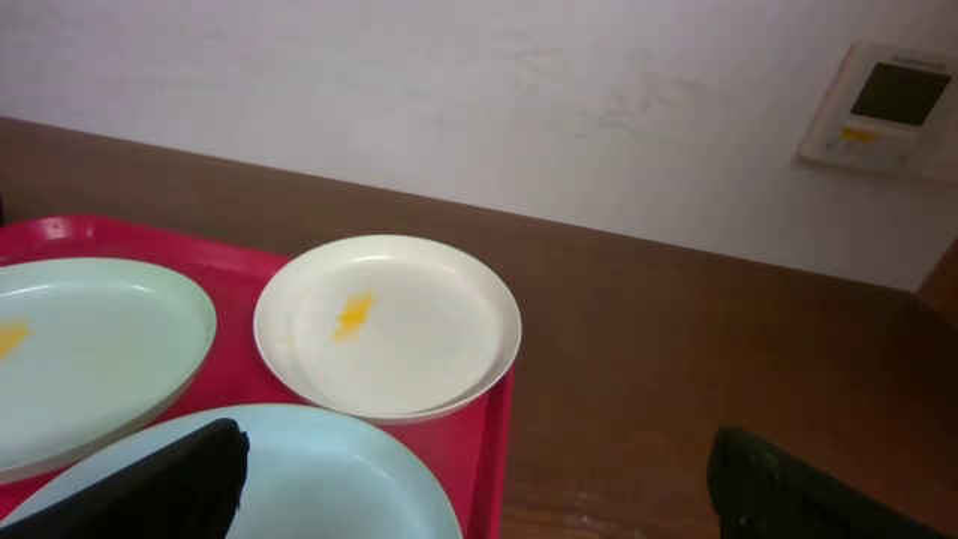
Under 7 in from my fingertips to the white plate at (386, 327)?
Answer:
nope
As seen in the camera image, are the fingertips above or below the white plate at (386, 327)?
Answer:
below
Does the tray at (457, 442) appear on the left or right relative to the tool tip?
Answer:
left
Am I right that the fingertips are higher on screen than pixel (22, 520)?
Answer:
yep
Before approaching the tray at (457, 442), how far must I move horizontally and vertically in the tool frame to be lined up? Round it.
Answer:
left 0.01 m, down 0.15 m
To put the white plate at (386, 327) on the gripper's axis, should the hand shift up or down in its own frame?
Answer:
down
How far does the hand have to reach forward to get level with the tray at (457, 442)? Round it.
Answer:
0.15 m
